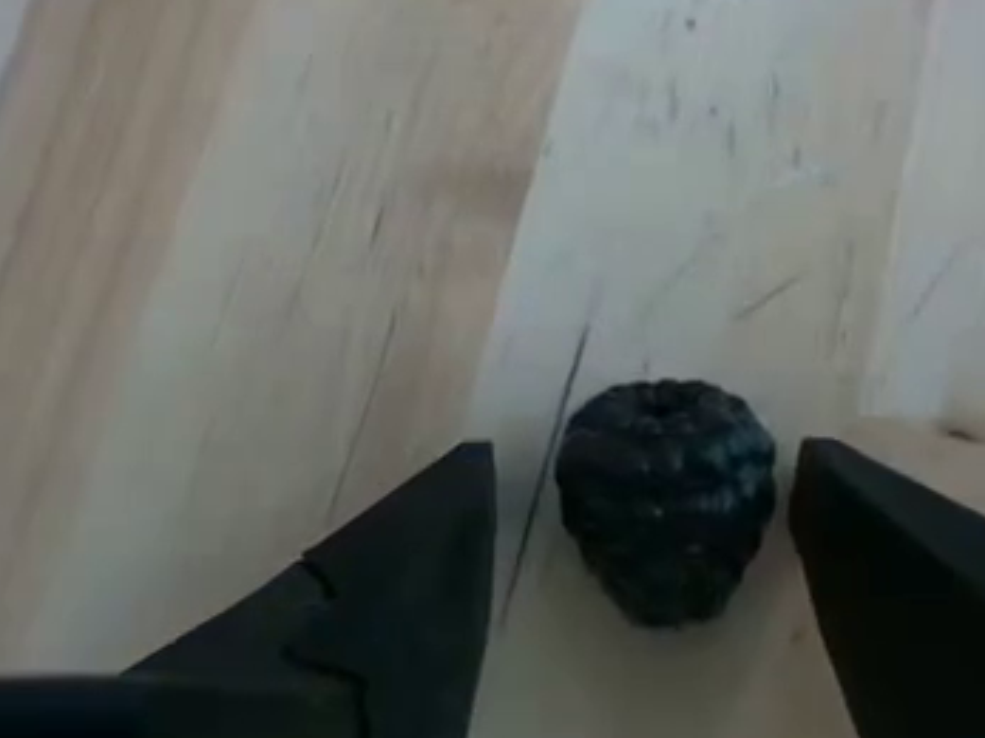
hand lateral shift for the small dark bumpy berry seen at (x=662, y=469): 0.002 m to the left
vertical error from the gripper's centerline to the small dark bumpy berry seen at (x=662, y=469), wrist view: 0.010 m up
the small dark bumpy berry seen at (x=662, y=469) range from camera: 0.092 m
